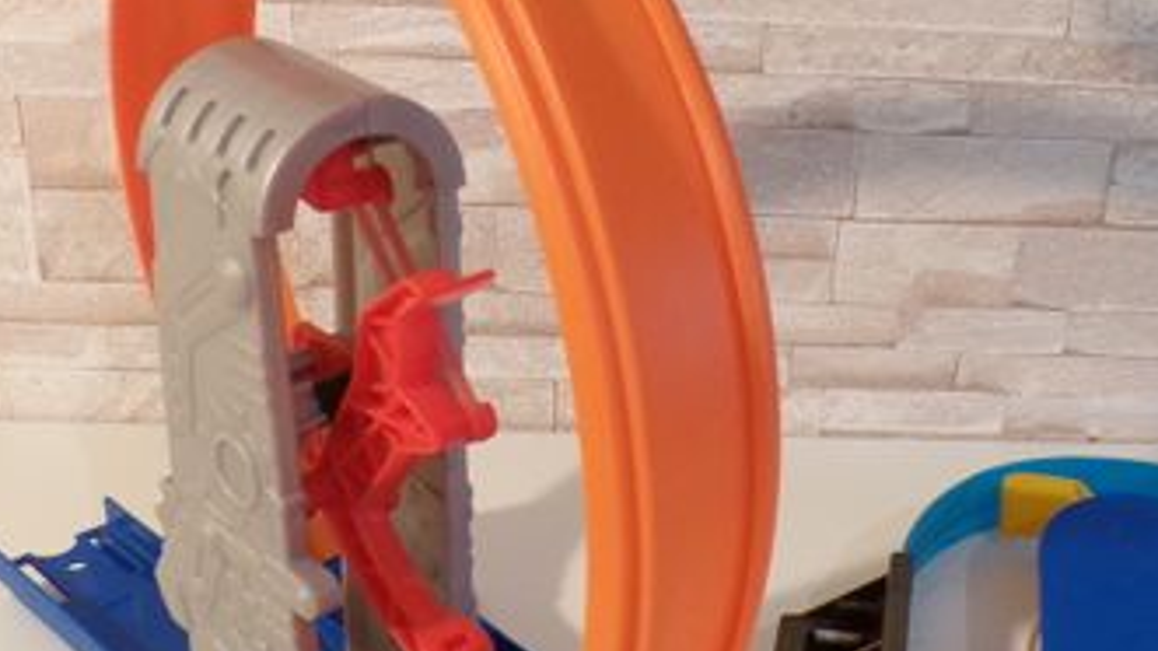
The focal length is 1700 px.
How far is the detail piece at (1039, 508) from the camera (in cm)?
55.1
